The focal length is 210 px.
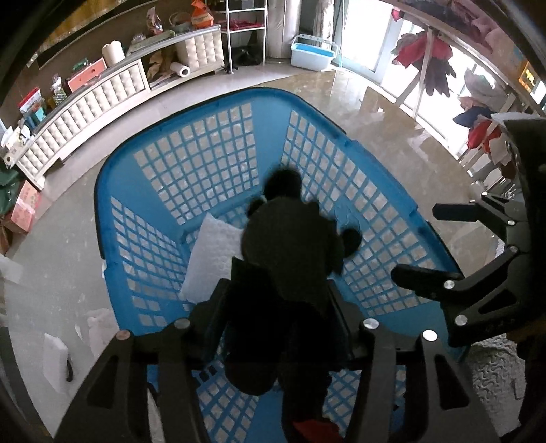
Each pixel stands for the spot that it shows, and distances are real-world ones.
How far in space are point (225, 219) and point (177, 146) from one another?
0.336ft

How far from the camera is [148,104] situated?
100.6cm

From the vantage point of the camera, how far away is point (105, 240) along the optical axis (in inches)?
3.54

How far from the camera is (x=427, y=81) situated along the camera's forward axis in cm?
44.4

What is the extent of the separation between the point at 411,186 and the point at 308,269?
0.928 feet

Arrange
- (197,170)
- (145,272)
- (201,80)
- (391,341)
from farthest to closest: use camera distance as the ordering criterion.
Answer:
1. (201,80)
2. (197,170)
3. (145,272)
4. (391,341)

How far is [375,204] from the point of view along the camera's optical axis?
0.136 meters

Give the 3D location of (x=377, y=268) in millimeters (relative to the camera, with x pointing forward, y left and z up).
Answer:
(150, -80, -32)

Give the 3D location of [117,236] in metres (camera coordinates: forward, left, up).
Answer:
(0.104, 0.099, -0.005)

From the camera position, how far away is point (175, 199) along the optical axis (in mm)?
187

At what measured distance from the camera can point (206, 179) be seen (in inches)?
7.64

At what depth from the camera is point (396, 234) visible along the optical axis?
0.394 ft

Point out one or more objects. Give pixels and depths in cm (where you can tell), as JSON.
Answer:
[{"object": "black plush toy", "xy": [293, 245], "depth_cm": 9.0}, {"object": "blue lattice laundry basket", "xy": [205, 160], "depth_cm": 17.8}, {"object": "light blue tub", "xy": [312, 56], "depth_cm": 111.3}, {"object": "clothes rack", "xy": [426, 68]}]

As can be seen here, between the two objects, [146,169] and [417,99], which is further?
[417,99]

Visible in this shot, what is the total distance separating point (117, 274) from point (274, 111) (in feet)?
0.546

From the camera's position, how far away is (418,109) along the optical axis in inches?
24.47

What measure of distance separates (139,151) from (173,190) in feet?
0.182
